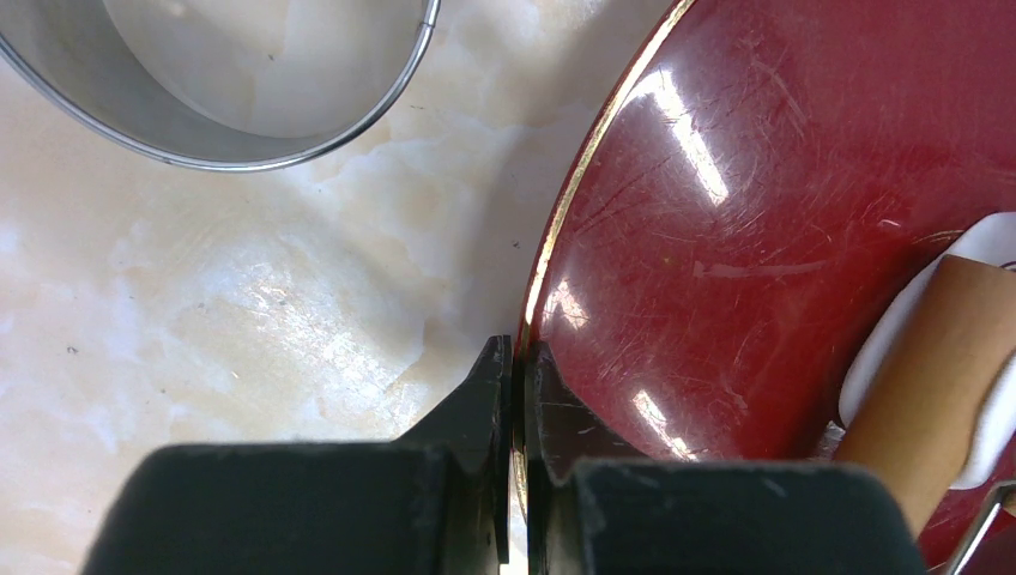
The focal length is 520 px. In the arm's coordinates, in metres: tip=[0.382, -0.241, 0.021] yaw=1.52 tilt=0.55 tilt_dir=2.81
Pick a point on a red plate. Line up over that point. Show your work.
Red plate: pixel (798, 155)
Going straight down, the gripper lands at: (515, 350)
Gap right in the picture: about 0.079 m
Gap up in the picture: about 0.055 m
Picture right, in the arm's axes = (cos(yaw), sin(yaw)) = (cos(1.52), sin(1.52)) = (0.051, 0.999)
Picture up, in the arm's axes = (-sin(yaw), cos(yaw)) = (-0.999, 0.051)
Move = gap right * picture right + gap up * picture up = 0.079 * (0.051, 0.999) + 0.055 * (-0.999, 0.051) = (-0.051, 0.082) m
New position = tip + move = (0.382, -0.241) + (-0.051, 0.082) = (0.331, -0.159) m
Distance to move = sqrt((-0.051)^2 + 0.082^2) = 0.097 m
Lined up already (within 0.02 m)? 0.097 >= 0.02, so no
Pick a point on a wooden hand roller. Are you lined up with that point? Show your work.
Wooden hand roller: pixel (908, 437)
Going straight down, the gripper lands at: (515, 350)
Gap right in the picture: about 0.114 m
Gap up in the picture: about -0.025 m
Picture right, in the arm's axes = (cos(yaw), sin(yaw)) = (cos(1.52), sin(1.52)) = (0.051, 0.999)
Picture up, in the arm's axes = (-sin(yaw), cos(yaw)) = (-0.999, 0.051)
Move = gap right * picture right + gap up * picture up = 0.114 * (0.051, 0.999) + (-0.025) * (-0.999, 0.051) = (0.031, 0.113) m
New position = tip + move = (0.382, -0.241) + (0.031, 0.113) = (0.413, -0.128) m
Distance to move = sqrt(0.031^2 + 0.113^2) = 0.117 m
Lined up (within 0.02 m)? 0.117 >= 0.02, so no
